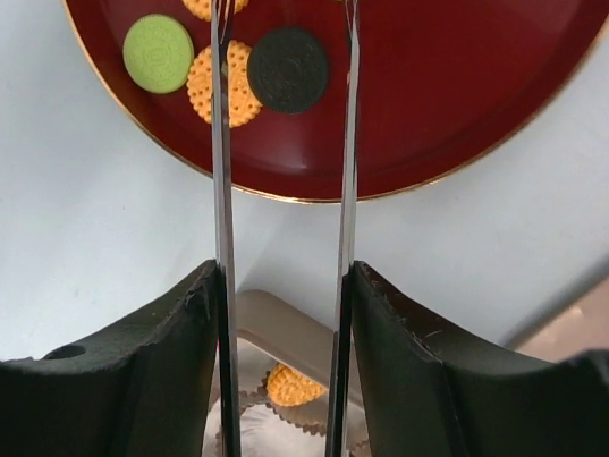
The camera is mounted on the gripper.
Is the green cookie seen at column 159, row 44 wider than 5.9 cm in width? Format: JSON
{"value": false}
The plate seen at column 479, row 27 doesn't move. Which way, right or left, does the green cookie need to travel in the image to reach it? Format: JSON
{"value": "right"}
